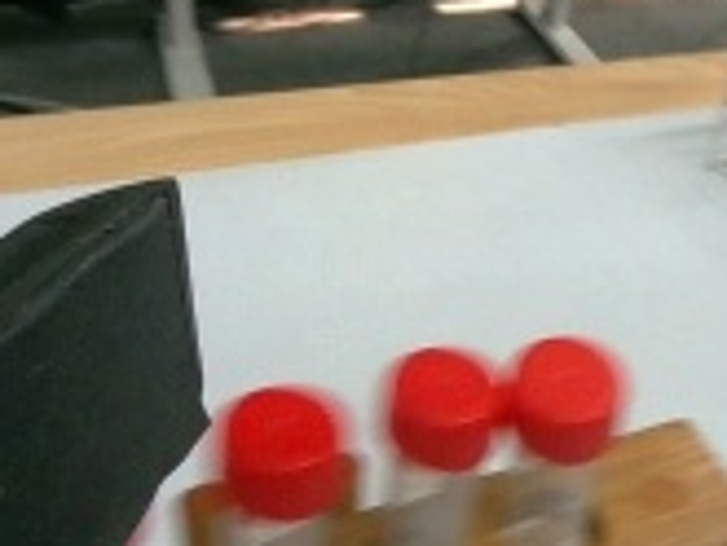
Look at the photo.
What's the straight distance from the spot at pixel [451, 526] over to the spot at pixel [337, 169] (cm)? About 29.5 centimeters.
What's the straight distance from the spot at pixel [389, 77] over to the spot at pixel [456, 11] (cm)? About 34.7 centimeters.
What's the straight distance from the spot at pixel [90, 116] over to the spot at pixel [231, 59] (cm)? About 134.1 centimeters.
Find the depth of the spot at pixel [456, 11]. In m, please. About 2.032 meters.
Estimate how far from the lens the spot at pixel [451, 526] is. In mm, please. About 174 millimeters.
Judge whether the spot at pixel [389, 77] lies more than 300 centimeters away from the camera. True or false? False.
